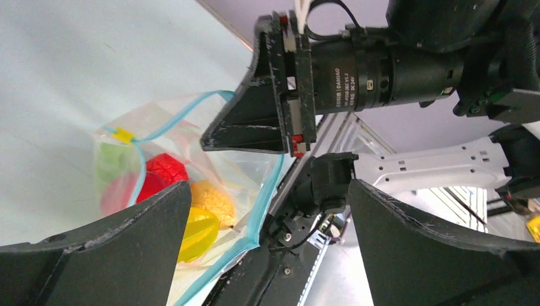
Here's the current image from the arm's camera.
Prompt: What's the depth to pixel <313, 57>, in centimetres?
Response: 19.3

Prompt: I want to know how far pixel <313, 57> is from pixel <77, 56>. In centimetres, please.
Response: 43.4

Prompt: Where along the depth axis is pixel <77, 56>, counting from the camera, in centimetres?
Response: 44.0

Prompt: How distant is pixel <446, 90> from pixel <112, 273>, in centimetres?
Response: 22.4

